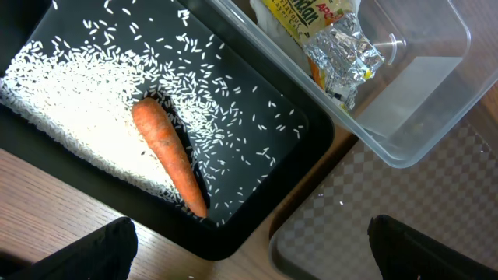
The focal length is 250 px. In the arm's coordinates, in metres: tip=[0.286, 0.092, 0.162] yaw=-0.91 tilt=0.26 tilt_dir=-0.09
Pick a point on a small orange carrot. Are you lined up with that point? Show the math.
Small orange carrot: pixel (167, 164)
Where the gripper would land: (220, 129)
Gap right in the picture ≈ -0.051 m
Gap up in the picture ≈ -0.028 m
Picture right, in the arm's axes = (cos(yaw), sin(yaw)) = (cos(-0.91), sin(-0.91)) = (0.614, -0.790)
Picture up, in the arm's axes = (-sin(yaw), cos(yaw)) = (0.790, 0.614)
Move = gap right · picture right + gap up · picture up = -0.051 · (0.614, -0.790) + (-0.028) · (0.790, 0.614) = (-0.053, 0.023) m
Goal = tip + move = (0.286, 0.092) + (-0.053, 0.023) = (0.233, 0.115) m
Distance to move = √((-0.053)² + 0.023²) = 0.058 m
Lined up (within 0.02 m)? 0.058 ≥ 0.02, so no
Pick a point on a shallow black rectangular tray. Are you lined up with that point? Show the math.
Shallow black rectangular tray: pixel (303, 148)
Where the gripper would land: (220, 129)
Gap right in the picture ≈ 0.089 m
Gap up in the picture ≈ -0.022 m
Picture right, in the arm's axes = (cos(yaw), sin(yaw)) = (cos(-0.91), sin(-0.91)) = (0.614, -0.790)
Picture up, in the arm's axes = (-sin(yaw), cos(yaw)) = (0.790, 0.614)
Move = gap right · picture right + gap up · picture up = 0.089 · (0.614, -0.790) + (-0.022) · (0.790, 0.614) = (0.037, -0.084) m
Goal = tip + move = (0.286, 0.092) + (0.037, -0.084) = (0.323, 0.008) m
Distance to move = √(0.037² + (-0.084)²) = 0.092 m
Lined up (within 0.02 m)? 0.092 ≥ 0.02, so no
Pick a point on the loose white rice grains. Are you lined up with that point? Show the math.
Loose white rice grains: pixel (71, 110)
Where the gripper would land: (220, 129)
Gap right in the picture ≈ -0.136 m
Gap up in the picture ≈ 0.022 m
Picture right, in the arm's axes = (cos(yaw), sin(yaw)) = (cos(-0.91), sin(-0.91)) = (0.614, -0.790)
Picture up, in the arm's axes = (-sin(yaw), cos(yaw)) = (0.790, 0.614)
Move = gap right · picture right + gap up · picture up = -0.136 · (0.614, -0.790) + 0.022 · (0.790, 0.614) = (-0.066, 0.121) m
Goal = tip + move = (0.286, 0.092) + (-0.066, 0.121) = (0.220, 0.213) m
Distance to move = √((-0.066)² + 0.121²) = 0.138 m
Lined up (within 0.02 m)? 0.138 ≥ 0.02, so no
